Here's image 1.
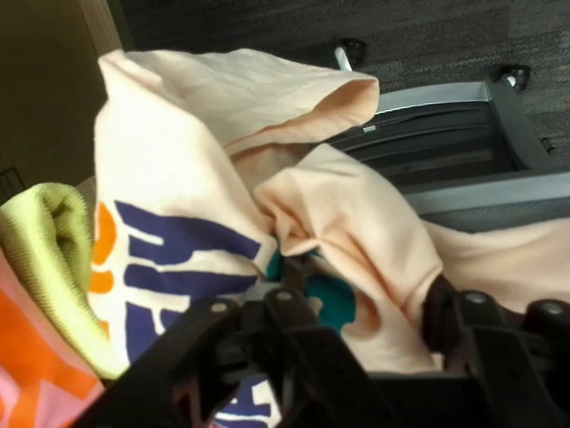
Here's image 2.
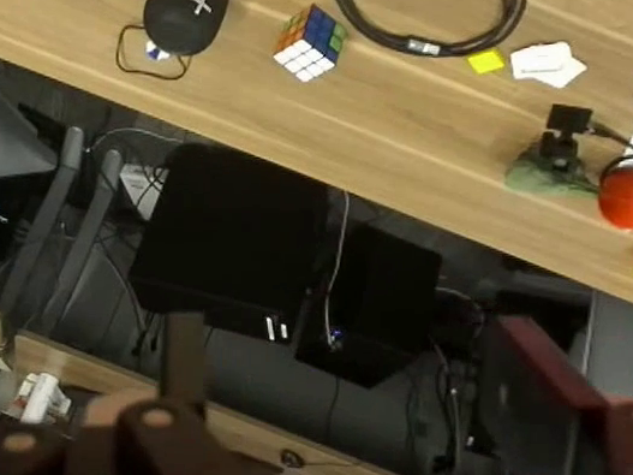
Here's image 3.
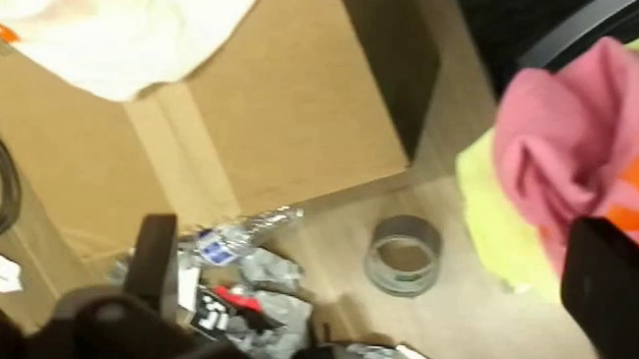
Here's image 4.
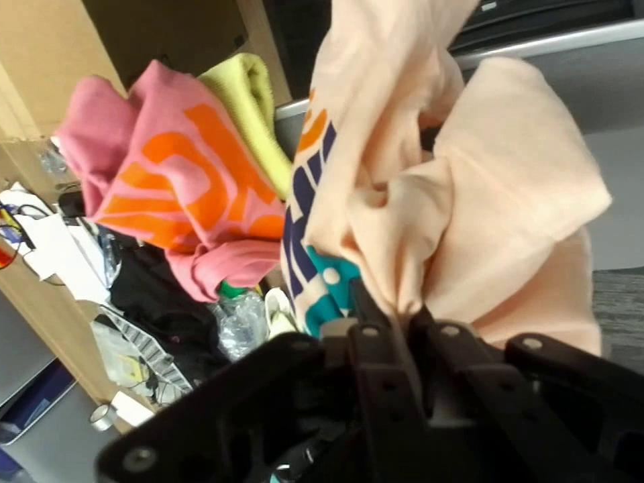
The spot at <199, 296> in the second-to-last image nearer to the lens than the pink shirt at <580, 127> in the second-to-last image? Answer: nope
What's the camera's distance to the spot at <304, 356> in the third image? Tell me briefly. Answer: Approximately 1.001 m.
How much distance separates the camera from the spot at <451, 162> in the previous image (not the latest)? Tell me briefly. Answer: Roughly 0.856 m.
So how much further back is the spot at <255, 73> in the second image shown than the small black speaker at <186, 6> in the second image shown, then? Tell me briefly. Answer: Estimated 0.220 m.
